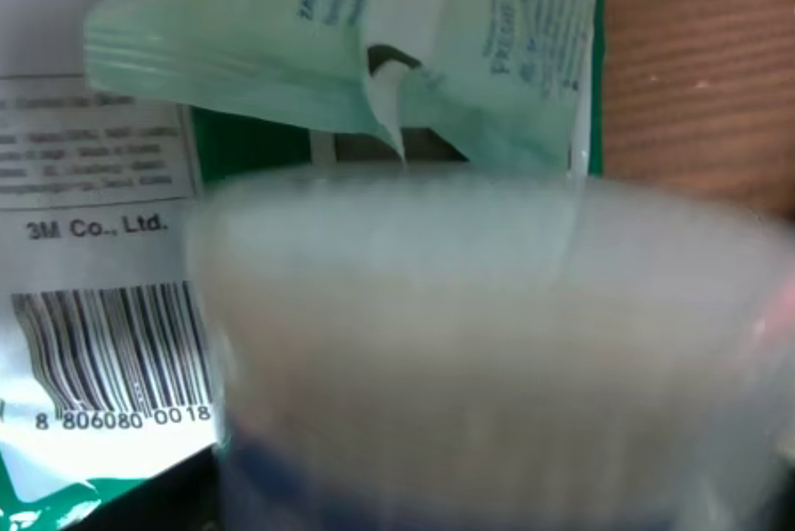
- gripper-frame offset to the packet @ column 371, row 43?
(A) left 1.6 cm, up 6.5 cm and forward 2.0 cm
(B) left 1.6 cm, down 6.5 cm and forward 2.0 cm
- (A) left 1.6 cm, up 6.5 cm and forward 2.0 cm
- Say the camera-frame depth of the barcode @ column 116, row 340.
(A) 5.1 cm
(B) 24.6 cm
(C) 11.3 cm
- (C) 11.3 cm
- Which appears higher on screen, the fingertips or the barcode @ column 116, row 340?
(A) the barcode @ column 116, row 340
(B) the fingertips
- (A) the barcode @ column 116, row 340
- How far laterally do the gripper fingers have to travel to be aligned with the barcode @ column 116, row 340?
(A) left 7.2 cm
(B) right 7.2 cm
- (A) left 7.2 cm
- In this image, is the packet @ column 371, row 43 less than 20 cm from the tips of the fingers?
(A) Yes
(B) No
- (A) Yes
